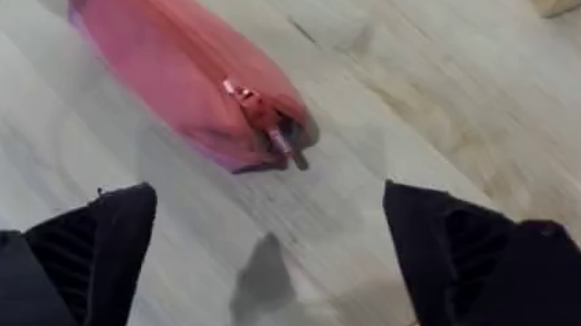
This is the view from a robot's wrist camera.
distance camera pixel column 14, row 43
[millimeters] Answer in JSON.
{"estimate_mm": 434}
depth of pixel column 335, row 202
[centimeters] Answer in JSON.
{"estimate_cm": 37.9}
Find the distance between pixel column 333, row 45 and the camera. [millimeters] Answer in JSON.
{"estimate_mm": 401}
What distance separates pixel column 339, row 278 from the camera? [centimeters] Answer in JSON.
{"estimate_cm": 36.9}
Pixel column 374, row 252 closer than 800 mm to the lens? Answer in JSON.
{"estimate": true}
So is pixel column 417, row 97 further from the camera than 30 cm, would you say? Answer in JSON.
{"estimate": true}
